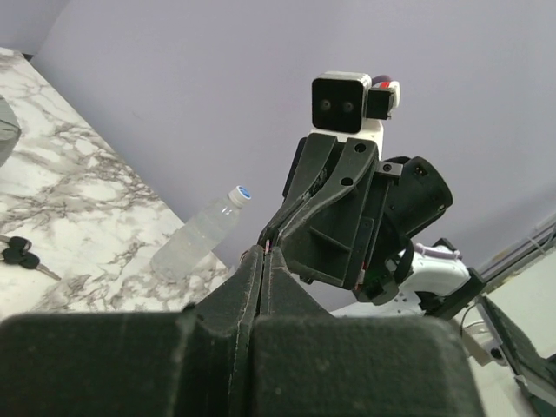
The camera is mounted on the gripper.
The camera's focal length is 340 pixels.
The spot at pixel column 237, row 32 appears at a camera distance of 0.69 meters.
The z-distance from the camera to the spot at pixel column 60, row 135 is 0.64 meters.
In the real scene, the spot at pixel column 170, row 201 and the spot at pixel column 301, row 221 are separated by 0.68 meters, point to point.
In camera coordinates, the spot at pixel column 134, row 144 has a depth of 0.79 meters.
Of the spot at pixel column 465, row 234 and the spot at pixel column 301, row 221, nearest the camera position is the spot at pixel column 301, row 221.
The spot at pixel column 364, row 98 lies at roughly 0.25 meters from the camera.
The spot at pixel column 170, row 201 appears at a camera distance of 0.80 meters.
